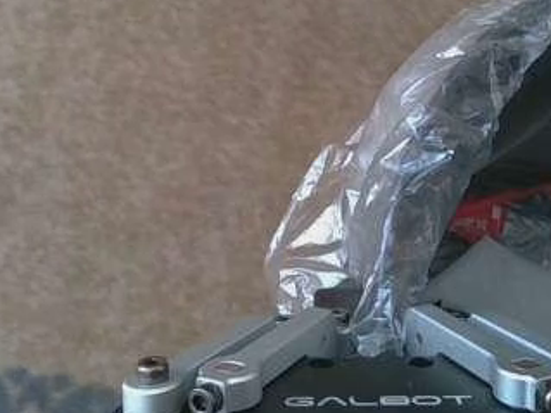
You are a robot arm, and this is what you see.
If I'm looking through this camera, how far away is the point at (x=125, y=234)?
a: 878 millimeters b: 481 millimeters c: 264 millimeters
b
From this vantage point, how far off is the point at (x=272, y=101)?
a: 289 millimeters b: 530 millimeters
b
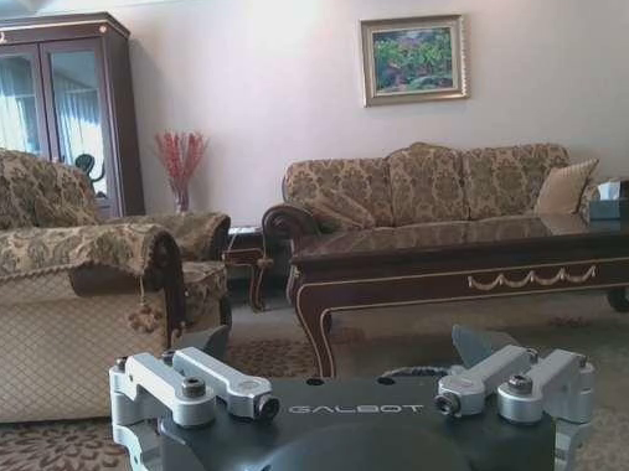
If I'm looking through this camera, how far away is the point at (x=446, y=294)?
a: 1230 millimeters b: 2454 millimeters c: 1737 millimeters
c
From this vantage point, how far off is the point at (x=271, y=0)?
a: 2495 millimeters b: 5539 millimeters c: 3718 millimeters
c
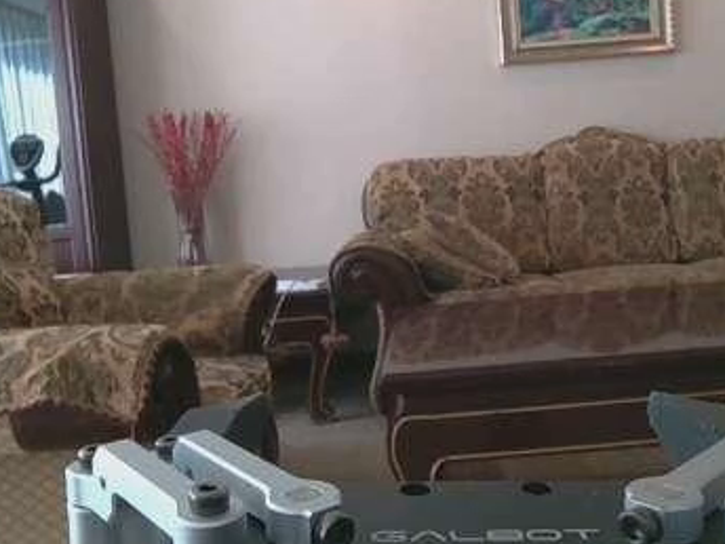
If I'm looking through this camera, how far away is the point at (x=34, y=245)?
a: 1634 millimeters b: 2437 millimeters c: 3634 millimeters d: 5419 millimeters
b
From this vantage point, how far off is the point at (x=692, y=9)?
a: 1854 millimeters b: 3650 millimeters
b
